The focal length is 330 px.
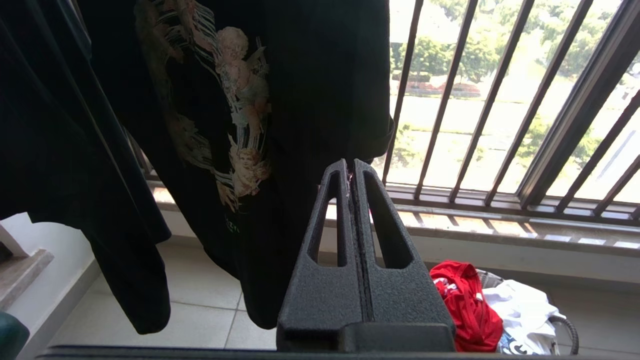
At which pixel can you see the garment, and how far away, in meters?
(465, 305), 0.749 meters

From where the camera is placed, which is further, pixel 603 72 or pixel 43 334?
pixel 43 334

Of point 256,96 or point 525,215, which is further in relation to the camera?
point 525,215

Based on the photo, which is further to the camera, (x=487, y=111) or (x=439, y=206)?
(x=439, y=206)

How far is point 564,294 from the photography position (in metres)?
1.224

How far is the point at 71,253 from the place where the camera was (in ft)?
3.818

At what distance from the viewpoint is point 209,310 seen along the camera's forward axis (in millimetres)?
1168

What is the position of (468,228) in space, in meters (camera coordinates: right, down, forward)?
(0.520, 0.157, 1.120)

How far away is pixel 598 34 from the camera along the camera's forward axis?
31.23 inches

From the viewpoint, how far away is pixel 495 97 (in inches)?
35.47

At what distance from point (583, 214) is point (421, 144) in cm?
62.6

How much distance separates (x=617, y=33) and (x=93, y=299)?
179.7 centimetres

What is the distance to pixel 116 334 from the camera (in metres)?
1.108

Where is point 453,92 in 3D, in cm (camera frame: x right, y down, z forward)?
(38.4, -25.8, 92.0)

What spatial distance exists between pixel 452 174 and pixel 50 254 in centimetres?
136.3

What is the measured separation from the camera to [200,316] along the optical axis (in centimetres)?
115.4

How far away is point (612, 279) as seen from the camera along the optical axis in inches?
46.67

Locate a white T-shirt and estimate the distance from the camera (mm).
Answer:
[520, 305], 824 mm

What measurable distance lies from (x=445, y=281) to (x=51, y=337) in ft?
4.215
